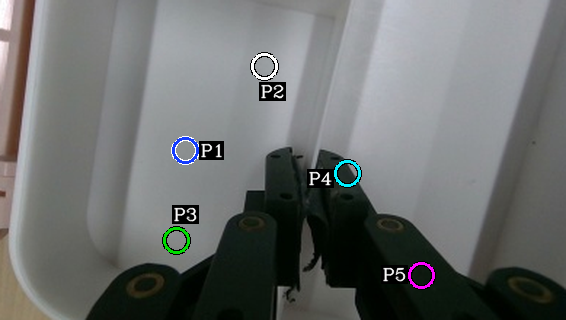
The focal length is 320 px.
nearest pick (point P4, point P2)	point P4
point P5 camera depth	59mm
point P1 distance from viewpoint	169mm
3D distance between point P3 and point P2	107mm
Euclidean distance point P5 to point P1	138mm
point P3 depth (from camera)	175mm
